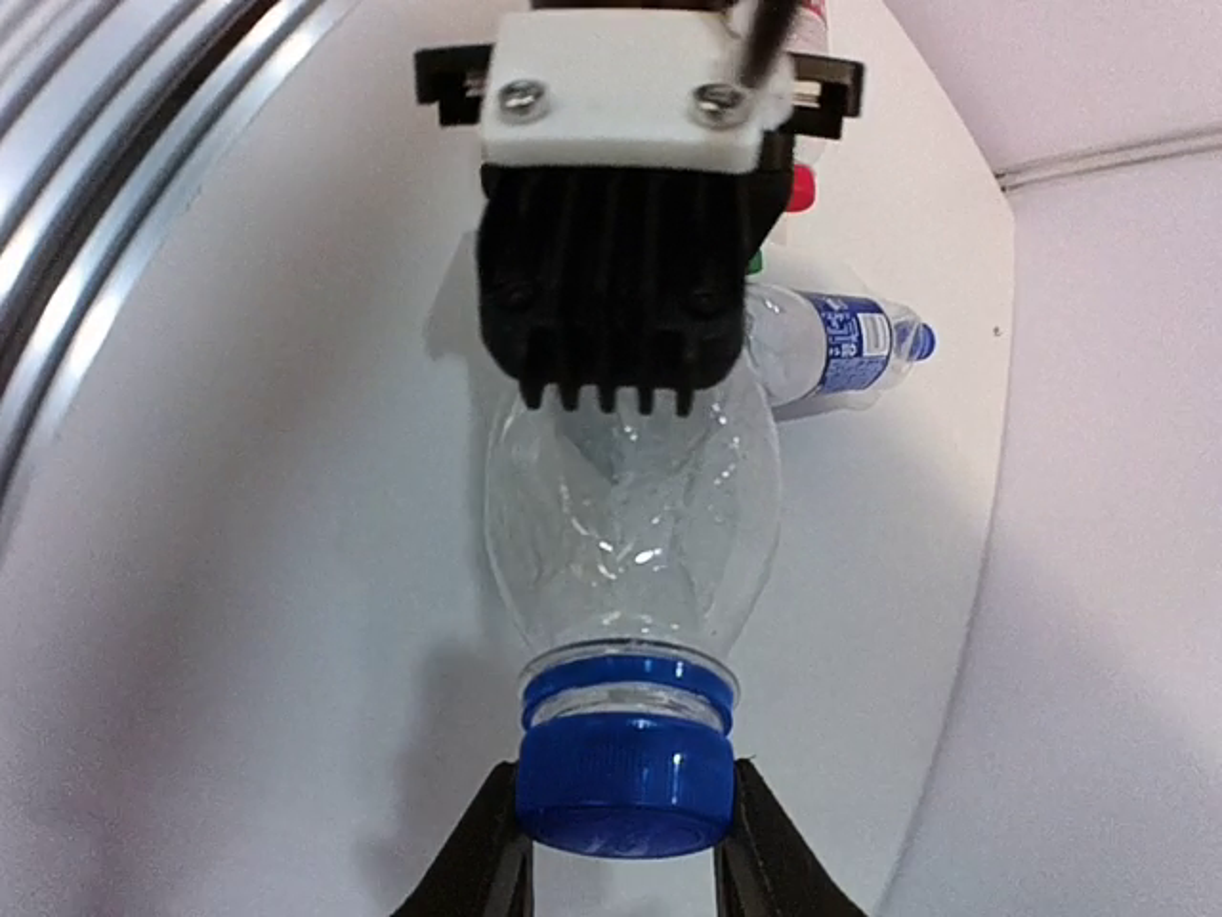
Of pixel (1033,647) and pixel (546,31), pixel (546,31) is higher.
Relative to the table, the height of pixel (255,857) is 0.0 centimeters.
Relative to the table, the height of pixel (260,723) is 0.0 centimeters.
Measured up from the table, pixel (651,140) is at 19.2 centimeters.
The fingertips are 16.9 centimeters off the table.
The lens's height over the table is 24.4 centimeters.
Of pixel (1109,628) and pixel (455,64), pixel (455,64) is lower.
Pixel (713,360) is 18.9 centimeters above the table.
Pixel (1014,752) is 8.0 centimeters above the table.
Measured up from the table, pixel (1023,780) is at 9.8 centimeters.
